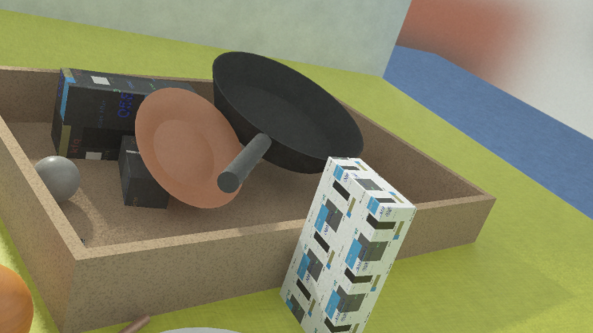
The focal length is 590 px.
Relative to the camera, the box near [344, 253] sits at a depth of 51.3 centimetres.
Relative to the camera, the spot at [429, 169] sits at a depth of 90.0 centimetres.
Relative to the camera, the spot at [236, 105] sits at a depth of 82.0 centimetres.
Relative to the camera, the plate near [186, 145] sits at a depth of 69.4 centimetres.
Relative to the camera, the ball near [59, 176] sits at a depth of 59.3 centimetres.
